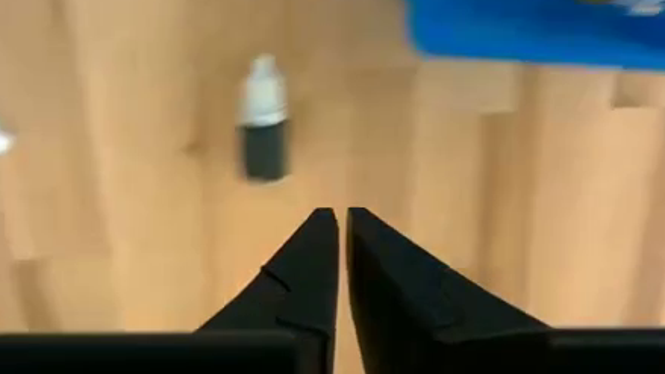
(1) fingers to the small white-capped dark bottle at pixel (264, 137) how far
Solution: 88 mm
